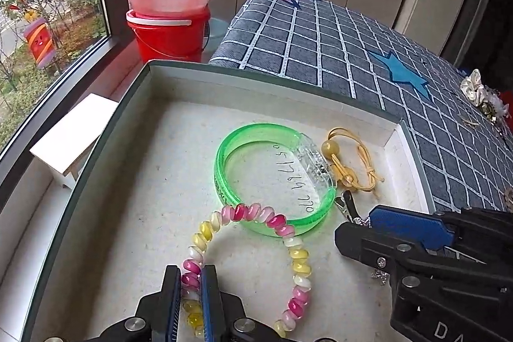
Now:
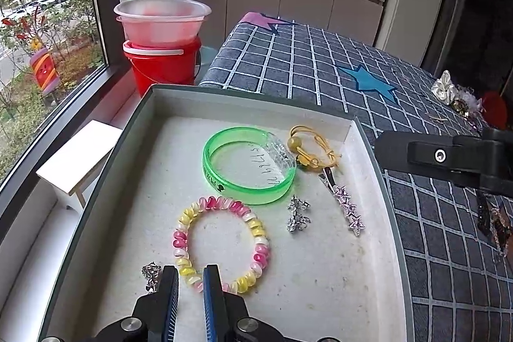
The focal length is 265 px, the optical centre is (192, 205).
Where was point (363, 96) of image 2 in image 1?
[398, 89]
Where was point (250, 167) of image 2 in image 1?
[276, 180]
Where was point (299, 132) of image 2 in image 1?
[338, 136]
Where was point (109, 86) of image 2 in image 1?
[110, 57]
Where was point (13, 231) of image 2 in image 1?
[7, 212]
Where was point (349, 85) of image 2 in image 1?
[383, 74]
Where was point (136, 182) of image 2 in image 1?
[123, 194]
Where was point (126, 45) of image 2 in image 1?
[129, 15]
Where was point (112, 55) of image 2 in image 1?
[114, 25]
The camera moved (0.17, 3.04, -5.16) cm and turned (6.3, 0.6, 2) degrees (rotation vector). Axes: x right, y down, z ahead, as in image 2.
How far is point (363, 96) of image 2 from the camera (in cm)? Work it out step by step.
Same point in image 1: (398, 89)
Lens distortion: too large to triangulate
Estimated depth: about 30.4 cm
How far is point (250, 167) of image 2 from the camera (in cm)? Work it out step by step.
Same point in image 1: (276, 180)
Lens distortion: small
With the camera's turn undone = (276, 180) rotated by (-6.3, -0.6, -2) degrees = (272, 206)
Shift in y = 206 - 167 = 39 px
Pixels from centre = 206 - 205 = 1 px
Depth = (focal length * move down - pixels from centre * move ahead) / shift = (265 * 3.04 - 1 * (-5.16)) / 39 = (805.6 - (-5.16)) / 39 = 810.76 / 39 = 20.8 cm
